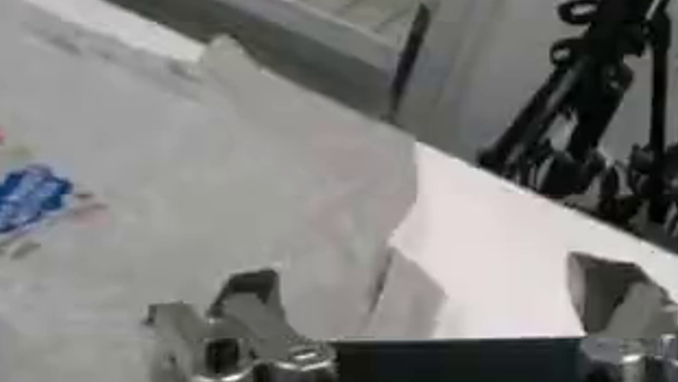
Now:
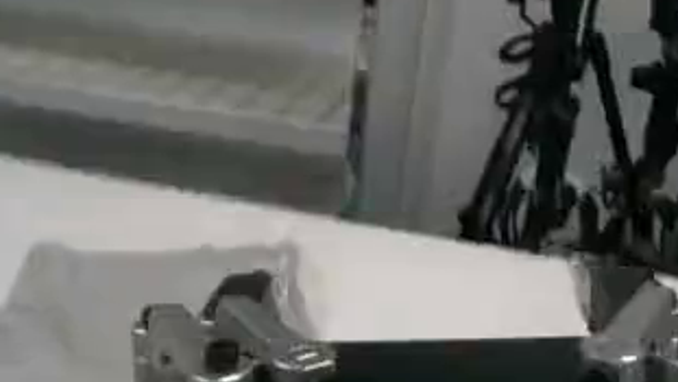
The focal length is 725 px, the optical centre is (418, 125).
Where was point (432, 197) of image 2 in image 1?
[461, 130]
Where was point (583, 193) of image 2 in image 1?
[609, 165]
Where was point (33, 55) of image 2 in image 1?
out of view
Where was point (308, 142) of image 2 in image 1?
[357, 49]
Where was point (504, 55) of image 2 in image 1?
[565, 13]
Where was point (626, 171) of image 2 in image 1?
[657, 155]
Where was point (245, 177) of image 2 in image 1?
[282, 70]
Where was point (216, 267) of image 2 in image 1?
[265, 143]
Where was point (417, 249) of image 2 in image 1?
[455, 176]
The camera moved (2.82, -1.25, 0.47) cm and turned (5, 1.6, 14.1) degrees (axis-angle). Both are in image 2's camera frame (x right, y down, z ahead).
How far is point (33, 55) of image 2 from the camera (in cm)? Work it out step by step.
In image 1: out of view, so can't triangulate
Depth by eye ≈ 112.9 cm
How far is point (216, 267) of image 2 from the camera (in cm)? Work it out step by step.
In image 1: (265, 143)
Lens distortion: small
Without the rotation = (265, 143) rotated by (-5, -1.6, -14.1) degrees = (260, 246)
Shift in x = 260 - 216 = 44 px
Pixels from centre = 260 - 418 = -158 px
Depth = (focal length * move right - pixels from centre * move ahead) / shift = (725 * 2.82 - (-158) * 0.47) / 44 = (2044.5 - (-74.26)) / 44 = 2118.76 / 44 = 48.2 cm
